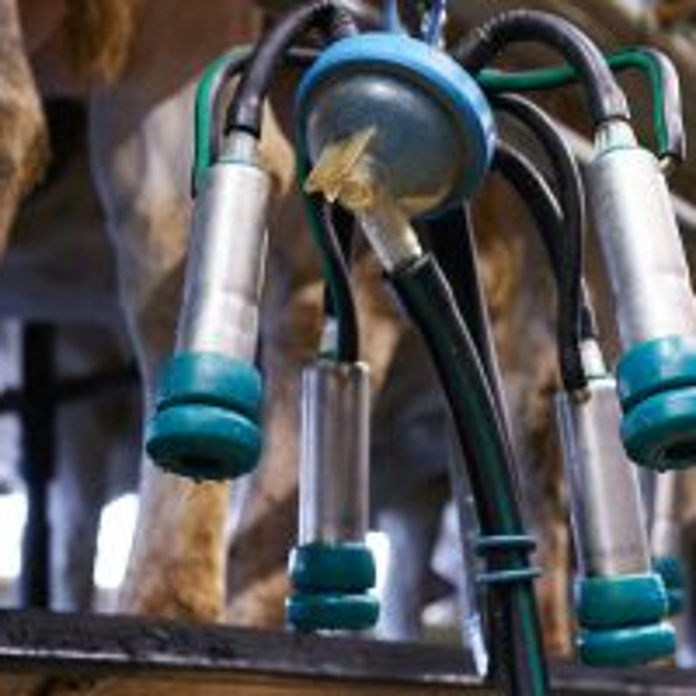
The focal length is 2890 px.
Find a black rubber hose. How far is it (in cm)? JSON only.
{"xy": [565, 189], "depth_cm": 151.8}
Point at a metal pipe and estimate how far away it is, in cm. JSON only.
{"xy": [217, 328], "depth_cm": 137.8}
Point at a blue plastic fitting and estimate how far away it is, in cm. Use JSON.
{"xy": [676, 405], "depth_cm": 135.6}
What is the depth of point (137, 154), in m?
2.04
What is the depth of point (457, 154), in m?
1.43
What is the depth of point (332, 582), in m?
1.52
